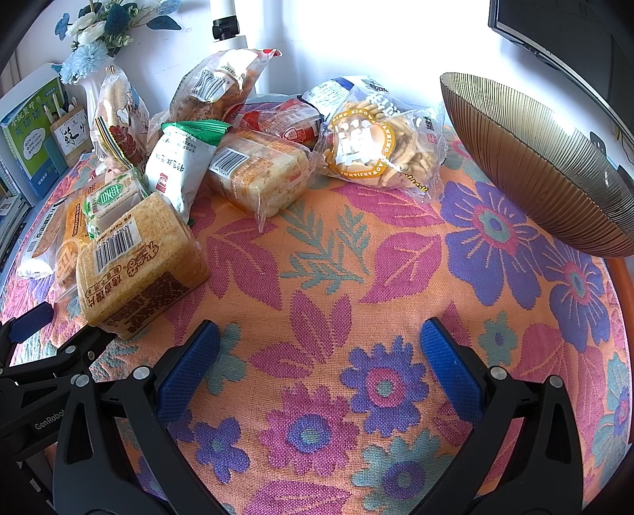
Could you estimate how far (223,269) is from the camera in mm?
130

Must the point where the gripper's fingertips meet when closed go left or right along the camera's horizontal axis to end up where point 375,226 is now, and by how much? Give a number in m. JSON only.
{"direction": "right", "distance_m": 0.034}

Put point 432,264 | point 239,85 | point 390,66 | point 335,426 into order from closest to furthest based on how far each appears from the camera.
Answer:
point 335,426 < point 432,264 < point 239,85 < point 390,66

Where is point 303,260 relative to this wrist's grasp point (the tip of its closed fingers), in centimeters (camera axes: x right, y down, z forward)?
(-0.9, -3.3, 0.3)

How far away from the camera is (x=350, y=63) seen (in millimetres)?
262

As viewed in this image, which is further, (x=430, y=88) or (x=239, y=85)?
(x=430, y=88)

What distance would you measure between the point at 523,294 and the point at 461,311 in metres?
0.053

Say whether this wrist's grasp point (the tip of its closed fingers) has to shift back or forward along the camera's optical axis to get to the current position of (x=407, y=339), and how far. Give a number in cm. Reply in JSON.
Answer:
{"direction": "back", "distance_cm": 2.5}

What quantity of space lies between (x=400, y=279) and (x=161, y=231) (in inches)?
4.89

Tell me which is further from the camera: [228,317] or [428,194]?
[428,194]

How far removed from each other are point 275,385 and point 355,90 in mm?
185

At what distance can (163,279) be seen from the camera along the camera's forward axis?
0.327 ft

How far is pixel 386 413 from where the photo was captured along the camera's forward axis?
0.278 feet

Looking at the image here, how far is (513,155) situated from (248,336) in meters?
0.173

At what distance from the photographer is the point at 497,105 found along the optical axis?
0.191 meters

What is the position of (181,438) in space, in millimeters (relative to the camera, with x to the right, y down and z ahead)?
(-62, 85, 75)

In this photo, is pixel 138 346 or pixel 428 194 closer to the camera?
pixel 138 346

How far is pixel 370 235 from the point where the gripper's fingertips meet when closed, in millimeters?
57

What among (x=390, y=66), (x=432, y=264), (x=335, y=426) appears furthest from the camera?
(x=390, y=66)

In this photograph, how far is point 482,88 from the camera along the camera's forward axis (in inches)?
7.27

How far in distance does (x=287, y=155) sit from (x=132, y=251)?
102mm

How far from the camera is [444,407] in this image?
3.24 inches

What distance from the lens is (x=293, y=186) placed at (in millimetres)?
143

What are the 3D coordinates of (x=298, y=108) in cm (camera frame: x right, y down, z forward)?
(-1.6, -12.6, 18.3)

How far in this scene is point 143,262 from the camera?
0.308 ft

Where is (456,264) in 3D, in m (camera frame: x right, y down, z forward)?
(0.081, 0.006, 0.125)

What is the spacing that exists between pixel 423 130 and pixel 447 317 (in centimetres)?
11.5
